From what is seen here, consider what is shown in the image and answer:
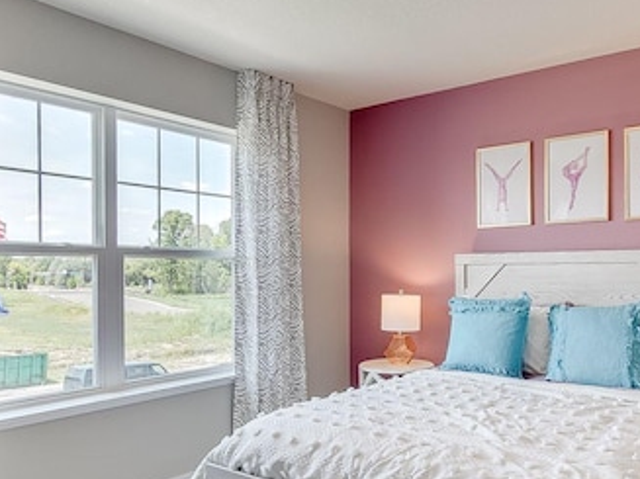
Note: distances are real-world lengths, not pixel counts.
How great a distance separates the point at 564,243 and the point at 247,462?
234 centimetres

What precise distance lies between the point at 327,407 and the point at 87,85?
6.50 ft

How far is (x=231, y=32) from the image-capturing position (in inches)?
125

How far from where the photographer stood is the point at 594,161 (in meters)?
3.38

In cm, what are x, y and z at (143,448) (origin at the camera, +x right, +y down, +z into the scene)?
(-95, 115, 324)

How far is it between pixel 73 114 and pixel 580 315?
2.78 meters

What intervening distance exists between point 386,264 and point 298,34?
5.98ft

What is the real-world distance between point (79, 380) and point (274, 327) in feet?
3.84

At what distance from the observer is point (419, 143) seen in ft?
13.8

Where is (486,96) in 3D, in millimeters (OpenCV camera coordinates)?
(1106, -934, 3878)

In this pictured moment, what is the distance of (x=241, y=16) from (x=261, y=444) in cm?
202

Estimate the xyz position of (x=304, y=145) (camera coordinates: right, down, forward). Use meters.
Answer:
(-0.10, -0.66, 4.27)

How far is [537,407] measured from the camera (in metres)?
2.35

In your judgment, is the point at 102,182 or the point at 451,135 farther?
the point at 451,135

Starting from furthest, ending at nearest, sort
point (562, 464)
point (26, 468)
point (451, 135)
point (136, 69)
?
1. point (451, 135)
2. point (136, 69)
3. point (26, 468)
4. point (562, 464)

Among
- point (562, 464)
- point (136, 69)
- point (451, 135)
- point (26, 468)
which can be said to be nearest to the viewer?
point (562, 464)

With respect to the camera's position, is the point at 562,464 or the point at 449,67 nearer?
the point at 562,464

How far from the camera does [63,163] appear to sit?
3125 mm

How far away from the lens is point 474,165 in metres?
3.91

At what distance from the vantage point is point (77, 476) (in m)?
2.93

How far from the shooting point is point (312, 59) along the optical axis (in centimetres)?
354

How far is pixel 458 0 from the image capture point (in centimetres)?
273

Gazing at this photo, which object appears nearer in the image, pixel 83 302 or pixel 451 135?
pixel 83 302
